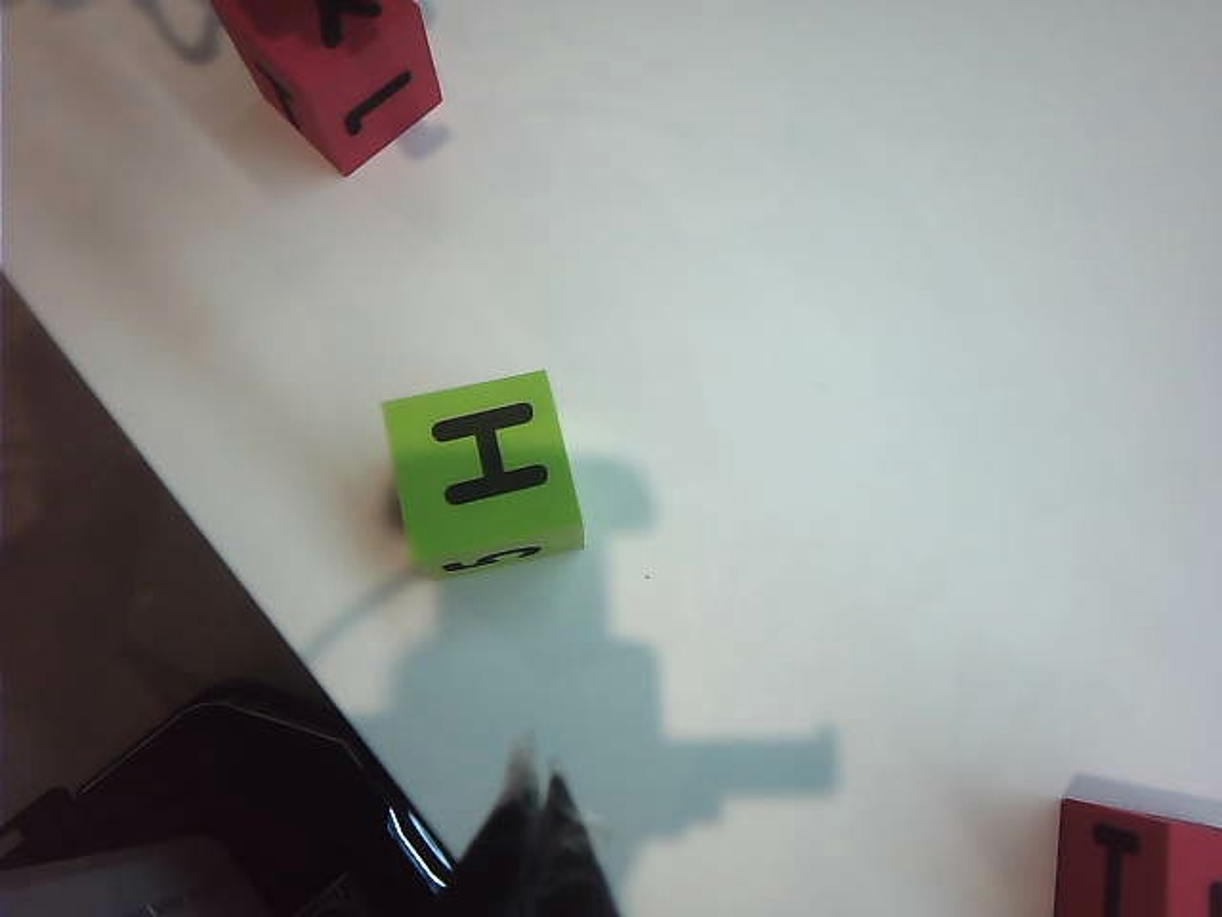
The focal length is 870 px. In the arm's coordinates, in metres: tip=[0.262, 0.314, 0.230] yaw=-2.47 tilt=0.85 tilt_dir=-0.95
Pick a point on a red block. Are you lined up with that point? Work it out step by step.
Red block: pixel (354, 94)
Where the gripper would land if lowered vertically: (561, 748)
Gap right in the picture ≈ -0.080 m
Gap up in the picture ≈ 0.216 m
Picture right, in the arm's axes = (cos(yaw), sin(yaw)) = (cos(-2.47), sin(-2.47)) = (-0.783, -0.622)
Picture up, in the arm's axes = (-sin(yaw), cos(yaw)) = (0.622, -0.783)
Move = gap right * picture right + gap up * picture up = -0.080 * (-0.783, -0.622) + 0.216 * (0.622, -0.783) = (0.197, -0.119) m
Target = tip + move = (0.262, 0.314) + (0.197, -0.119) = (0.459, 0.195) m
Distance to move = sqrt(0.197^2 + (-0.119)^2) = 0.230 m
Lined up (within 0.02 m)? 0.230 >= 0.02, so no
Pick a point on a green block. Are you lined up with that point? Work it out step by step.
Green block: pixel (482, 459)
Where the gripper would land if lowered vertically: (561, 748)
Gap right in the picture ≈ -0.026 m
Gap up in the picture ≈ 0.082 m
Picture right, in the arm's axes = (cos(yaw), sin(yaw)) = (cos(-2.47), sin(-2.47)) = (-0.783, -0.622)
Picture up, in the arm's axes = (-sin(yaw), cos(yaw)) = (0.622, -0.783)
Move = gap right * picture right + gap up * picture up = -0.026 * (-0.783, -0.622) + 0.082 * (0.622, -0.783) = (0.071, -0.048) m
Target = tip + move = (0.262, 0.314) + (0.071, -0.048) = (0.333, 0.266) m
Distance to move = sqrt(0.071^2 + (-0.048)^2) = 0.086 m
Lined up (within 0.02 m)? 0.086 >= 0.02, so no
